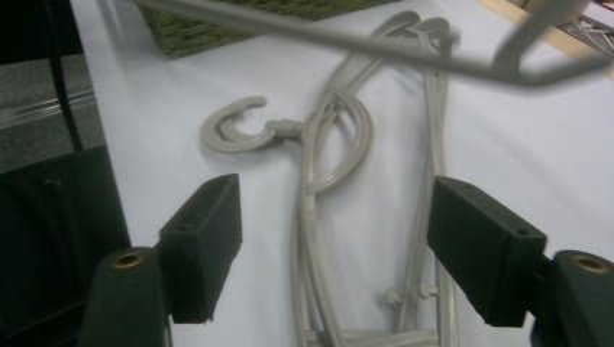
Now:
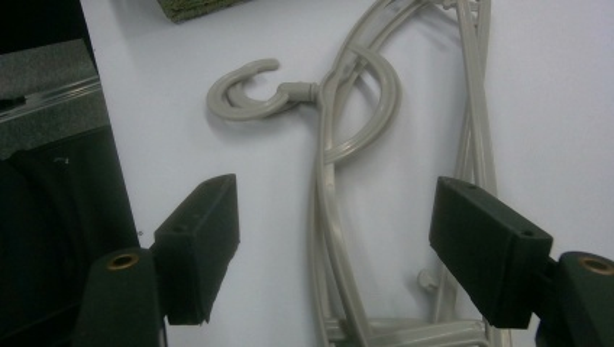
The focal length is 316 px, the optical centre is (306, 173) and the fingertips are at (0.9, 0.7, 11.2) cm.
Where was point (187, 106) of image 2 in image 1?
[181, 137]
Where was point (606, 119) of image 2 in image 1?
[542, 159]
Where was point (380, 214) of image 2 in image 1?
[354, 239]
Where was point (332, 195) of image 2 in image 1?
[312, 222]
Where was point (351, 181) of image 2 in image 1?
[329, 210]
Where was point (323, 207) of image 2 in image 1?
[305, 231]
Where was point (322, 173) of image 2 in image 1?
[304, 202]
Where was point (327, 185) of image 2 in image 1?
[308, 214]
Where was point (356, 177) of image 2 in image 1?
[334, 205]
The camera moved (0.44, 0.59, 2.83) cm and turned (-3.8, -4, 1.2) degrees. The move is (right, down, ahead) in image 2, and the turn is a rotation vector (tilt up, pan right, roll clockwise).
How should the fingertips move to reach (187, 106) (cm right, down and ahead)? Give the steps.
Match in image 1: (181, 137)
Lens distortion: small
Without the rotation = (181, 137) rotated by (3.8, 4, -1.2) degrees = (204, 119)
Disparity in x = 204 − 187 = 17 px
Pixels from centre = 204 − 306 = -102 px
Depth = (focal length × move right − pixels from centre × move ahead) / disparity = (316 × 0.44 − (-102) × 2.83) / 17 = (139.04 − (-288.66)) / 17 = 427.7 / 17 = 25.2 cm
Right of the camera = (x − centre x) × depth / focal length = (187 − 306) × 25.2 / 316 = -9.5 cm
Down from the camera = (y − centre y) × depth / focal length = (106 − 173) × 25.2 / 316 = -5.3 cm
From the fingertips = (right, down, depth) − fingertips = (-9.5, -5.3, 25.2) − (0.9, 0.7, 11.2) = (-10.4, -6.0, 14.0) cm
If I closed now, would that point be between the fingertips? no
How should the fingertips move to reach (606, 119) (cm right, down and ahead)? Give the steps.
Match in image 1: (542, 159)
Lens distortion: small
Without the rotation = (542, 159) rotated by (3.8, 4, -1.2) degrees = (579, 131)
Disparity in x = 579 − 606 = -27 px
Pixels from centre = 579 − 306 = 273 px
Depth = (focal length × move right − pixels from centre × move ahead) / disparity = (316 × 0.44 − 273 × 2.83) / (-27) = (139.04 − 772.59) / (-27) = -633.55 / (-27) = 23.5 cm
Right of the camera ≈ 22.5 cm
Down from the camera ≈ -4.1 cm
From the fingertips = (right, down, depth) − fingertips = (22.5, -4.1, 23.5) − (0.9, 0.7, 11.2) = (21.6, -4.8, 12.3) cm
If I closed now, would that point be between the fingertips? no
